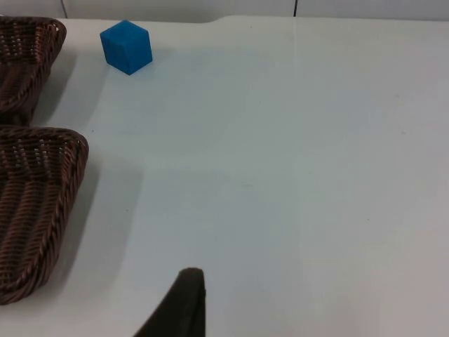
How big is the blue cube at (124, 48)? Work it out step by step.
Real span: about 7.3 cm
Opposite edges: (106, 59), (149, 35)
Apparent span = sqrt((149 - 106)^2 + (59 - 35)^2) = 49 px
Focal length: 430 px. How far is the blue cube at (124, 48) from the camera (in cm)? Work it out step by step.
Distance from the camera = focal length * real span / apparent span = 430 * 7.3 / 49 = 64.1 cm
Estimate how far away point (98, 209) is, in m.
0.47
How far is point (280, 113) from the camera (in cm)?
57.5
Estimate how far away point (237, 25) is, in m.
0.71
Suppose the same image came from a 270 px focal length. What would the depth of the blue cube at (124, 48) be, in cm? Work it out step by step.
Distance from the camera = focal length * real span / apparent span = 270 * 7.3 / 49 = 40.2 cm
